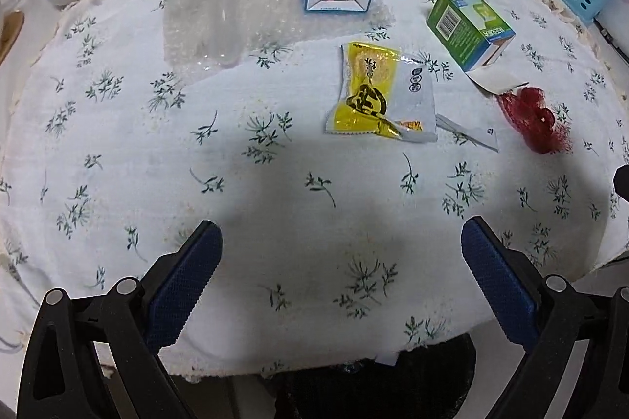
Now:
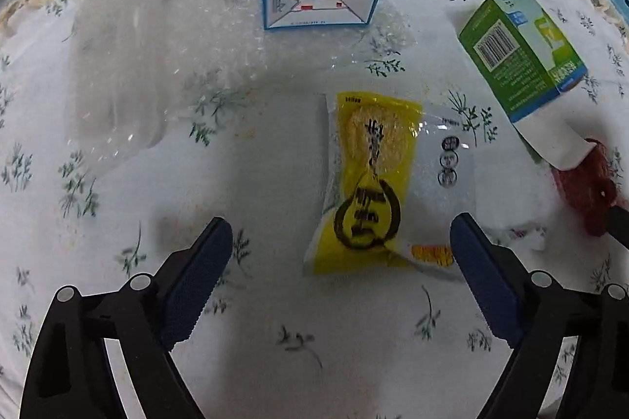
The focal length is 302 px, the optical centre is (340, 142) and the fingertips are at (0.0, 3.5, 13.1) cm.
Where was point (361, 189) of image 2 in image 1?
[362, 88]
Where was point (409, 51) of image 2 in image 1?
[393, 28]
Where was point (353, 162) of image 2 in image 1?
[357, 78]
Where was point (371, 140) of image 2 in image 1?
[368, 68]
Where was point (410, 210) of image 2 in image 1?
[393, 104]
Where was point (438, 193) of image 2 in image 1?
[409, 95]
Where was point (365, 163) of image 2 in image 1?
[364, 78]
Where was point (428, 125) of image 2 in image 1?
[403, 62]
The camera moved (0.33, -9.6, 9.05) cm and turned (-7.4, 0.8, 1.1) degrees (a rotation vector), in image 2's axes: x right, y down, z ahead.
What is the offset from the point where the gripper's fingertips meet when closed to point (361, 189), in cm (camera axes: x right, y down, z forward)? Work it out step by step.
In image 1: (362, 88)
Lens distortion: small
Without the rotation = (362, 88) rotated by (7.4, -0.8, -1.1) degrees = (357, 46)
Disparity in y = 46 - 189 = -143 px
Pixels from centre = 46 - 142 = -96 px
Depth = (focal length * move down - pixels from centre * move ahead) / disparity = (302 * (-9.6) - (-96) * 9.05) / (-143) = (-2899.2 - (-868.8)) / (-143) = -2030.4 / (-143) = 14.2 cm
Right of the camera = (x - centre x) * depth / focal length = (361 - 340) * 14.2 / 302 = 1.0 cm
Down from the camera = (y - centre y) * depth / focal length = (189 - 142) * 14.2 / 302 = 2.2 cm
Offset = (right, down, depth) - fingertips = (1.0, 2.2, 14.2) - (0.0, 3.5, 13.1) = (1.0, -1.3, 1.1) cm
Between the fingers? maybe
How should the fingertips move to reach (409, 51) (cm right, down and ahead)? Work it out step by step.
In image 1: (393, 28)
Lens distortion: too large to triangulate
Depth by eye ≈ 18.6 cm
Right of the camera ≈ 4.5 cm
Down from the camera ≈ -5.9 cm
Offset = (right, down, depth) - fingertips = (4.5, -5.9, 18.6) - (0.0, 3.5, 13.1) = (4.5, -9.4, 5.5) cm
Between the fingers? no
